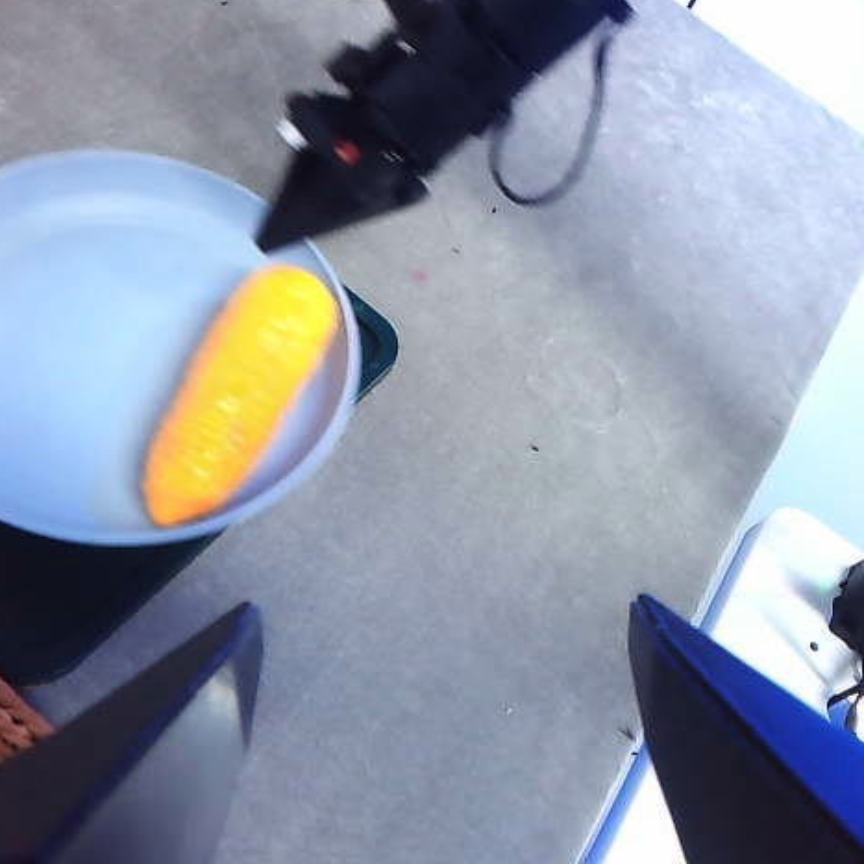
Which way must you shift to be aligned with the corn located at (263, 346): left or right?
left
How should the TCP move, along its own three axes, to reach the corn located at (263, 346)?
9.2 cm left; 3.9 cm down; 29.2 cm forward
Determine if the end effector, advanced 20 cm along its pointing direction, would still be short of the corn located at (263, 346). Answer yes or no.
yes
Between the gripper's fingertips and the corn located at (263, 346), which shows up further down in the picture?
the gripper's fingertips
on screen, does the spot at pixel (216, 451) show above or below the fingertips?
above
